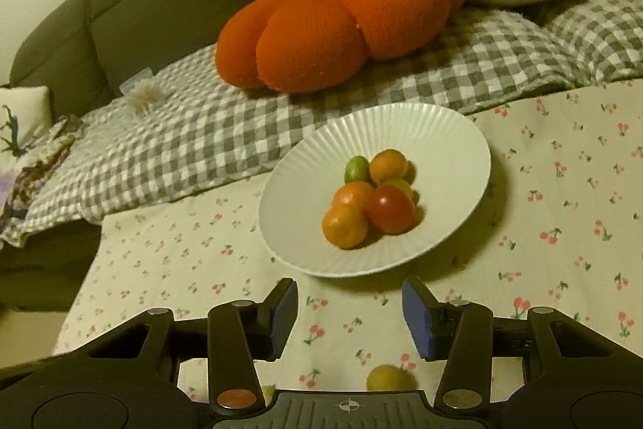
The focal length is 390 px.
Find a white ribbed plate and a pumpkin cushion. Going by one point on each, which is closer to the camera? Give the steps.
White ribbed plate: pixel (448, 150), depth ≈ 34.1 cm
Pumpkin cushion: pixel (379, 6), depth ≈ 37.8 cm
Comparison: 34.1 < 37.8
Answer: white ribbed plate
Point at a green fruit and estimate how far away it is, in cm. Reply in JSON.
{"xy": [356, 171], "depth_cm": 36.1}
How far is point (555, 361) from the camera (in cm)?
6.3
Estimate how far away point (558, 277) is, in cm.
24.0
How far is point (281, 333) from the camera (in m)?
0.103
